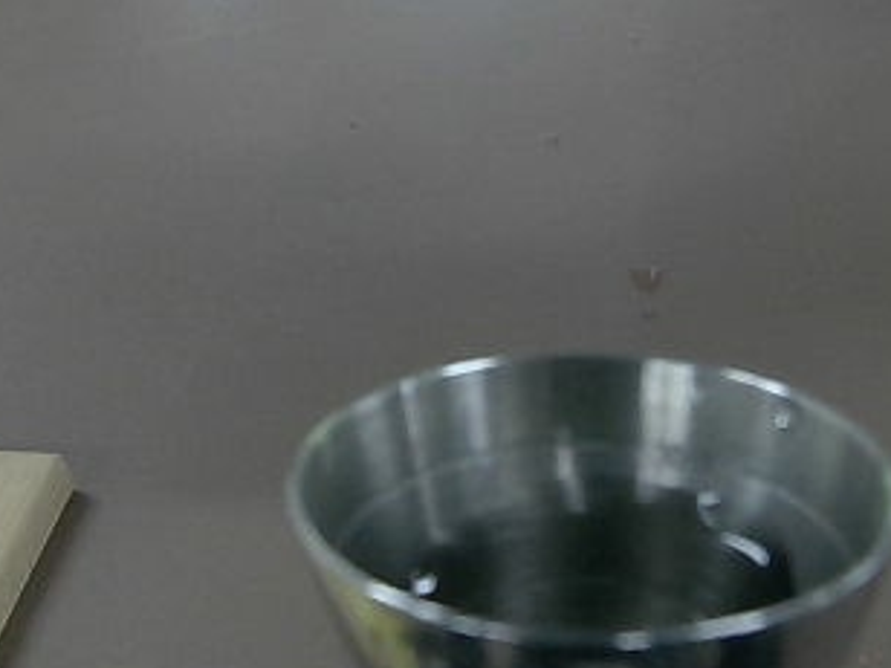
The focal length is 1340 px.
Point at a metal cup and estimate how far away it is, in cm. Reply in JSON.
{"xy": [597, 568], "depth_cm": 11.8}
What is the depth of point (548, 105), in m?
0.614
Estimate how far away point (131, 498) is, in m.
0.441
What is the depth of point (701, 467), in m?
0.120
